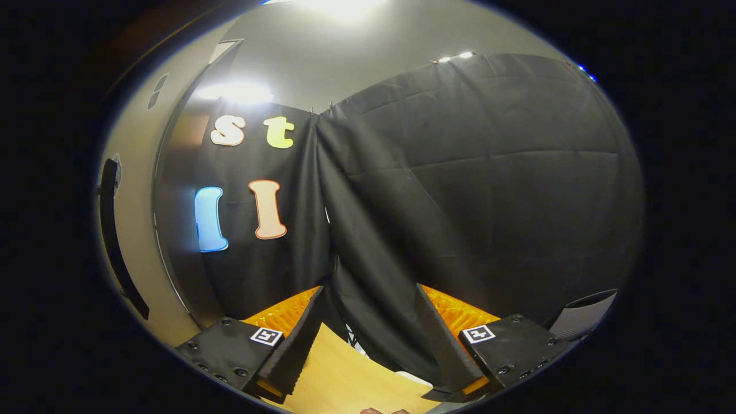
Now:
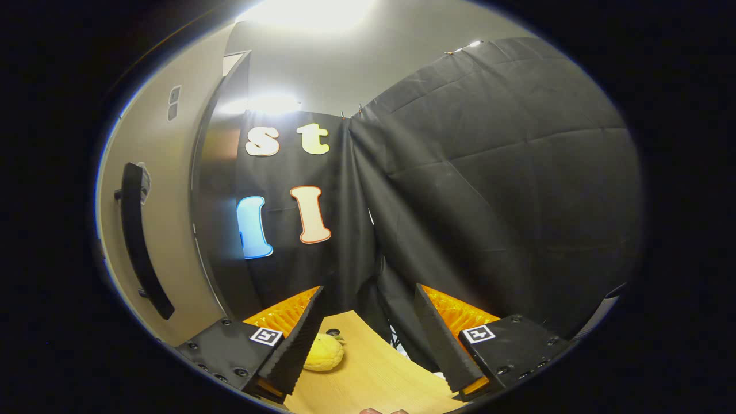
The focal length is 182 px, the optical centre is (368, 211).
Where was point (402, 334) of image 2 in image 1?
[359, 333]
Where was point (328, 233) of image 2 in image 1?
[283, 230]
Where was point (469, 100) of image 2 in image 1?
[441, 111]
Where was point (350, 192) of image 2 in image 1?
[308, 189]
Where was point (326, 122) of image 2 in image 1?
[294, 116]
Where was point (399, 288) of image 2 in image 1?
[353, 288]
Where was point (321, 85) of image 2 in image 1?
[297, 78]
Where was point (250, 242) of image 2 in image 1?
[206, 235]
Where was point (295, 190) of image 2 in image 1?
[254, 183]
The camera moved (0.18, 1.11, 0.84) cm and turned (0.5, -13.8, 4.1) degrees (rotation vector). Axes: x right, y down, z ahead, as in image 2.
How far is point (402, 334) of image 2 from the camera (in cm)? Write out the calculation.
In image 1: (359, 333)
Lens distortion: too large to triangulate
Estimated depth: about 80.5 cm
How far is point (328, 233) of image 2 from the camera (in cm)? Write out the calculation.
In image 1: (283, 230)
Lens distortion: too large to triangulate
Estimated depth: about 88.7 cm
